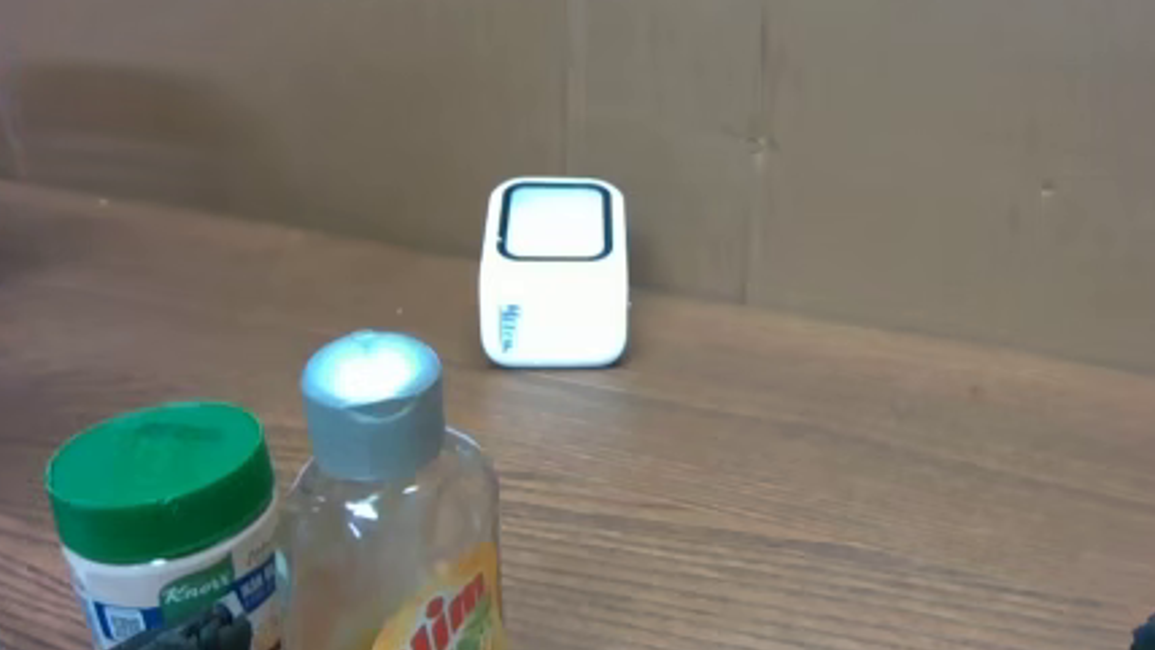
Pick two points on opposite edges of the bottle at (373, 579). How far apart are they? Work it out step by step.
True span ≈ 5.1 cm
Edges: (288, 586), (498, 571)
Apparent span = √((498 - 288)² + (586 - 571)²) = 211 px
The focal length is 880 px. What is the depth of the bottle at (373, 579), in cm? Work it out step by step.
Distance = focal length · true span / apparent span = 880 · 5.1 / 211 = 21.3 cm
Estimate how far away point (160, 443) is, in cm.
29.1
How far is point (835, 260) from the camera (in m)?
0.63
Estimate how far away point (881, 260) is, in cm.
61.8
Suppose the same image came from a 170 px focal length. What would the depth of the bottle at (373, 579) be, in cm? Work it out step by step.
Distance = focal length · true span / apparent span = 170 · 5.1 / 211 = 4.1 cm
